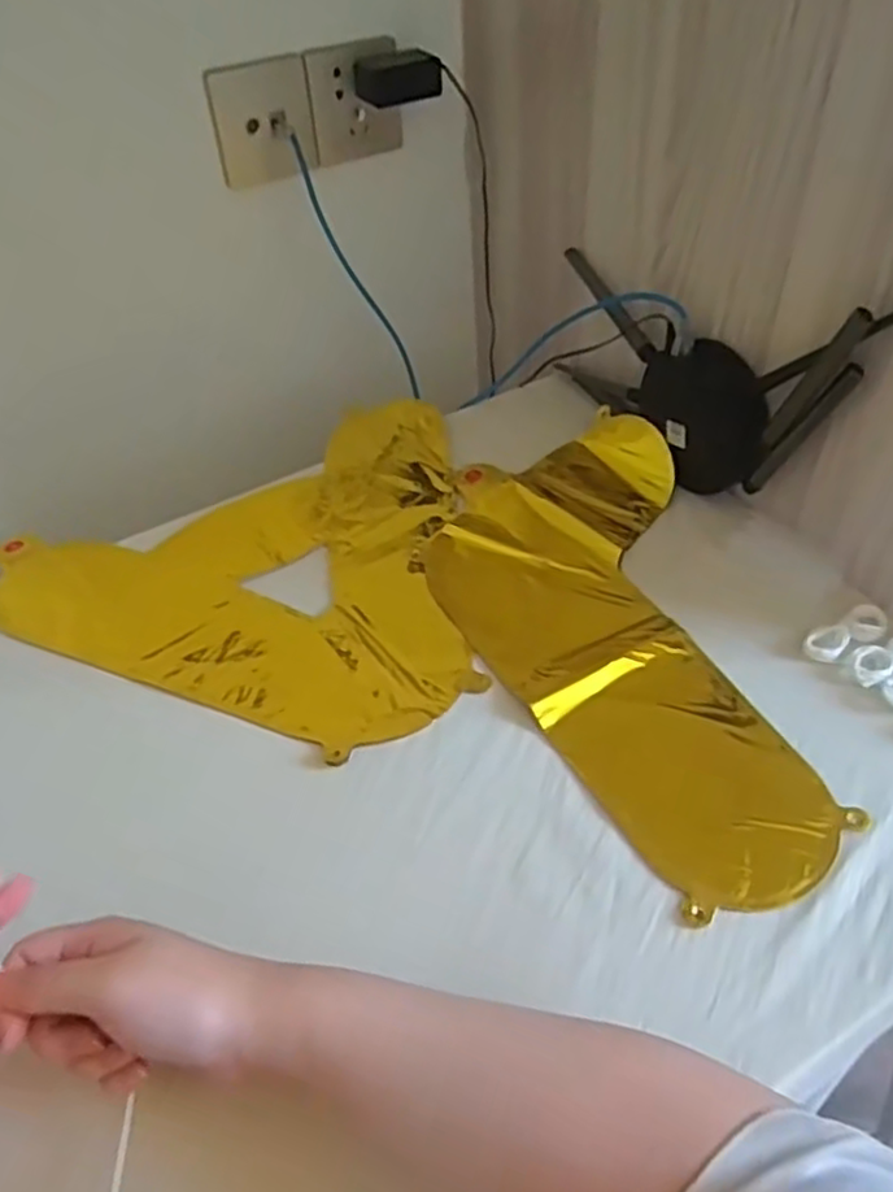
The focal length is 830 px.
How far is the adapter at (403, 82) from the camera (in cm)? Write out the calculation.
Opposite edges: (353, 83), (442, 67)
Actual size ≈ 7.9 cm
Size in pixels = sqrt((442 - 353)^2 + (83 - 67)^2) = 90 px
Distance = focal length * actual size / size in pixels = 830 * 7.9 / 90 = 72.9 cm
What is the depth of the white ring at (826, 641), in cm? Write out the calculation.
Opposite edges: (802, 644), (849, 643)
Actual size ≈ 3.2 cm
Size in pixels = sqrt((849 - 802)^2 + (644 - 643)^2) = 47 px
Distance = focal length * actual size / size in pixels = 830 * 3.2 / 47 = 56.5 cm
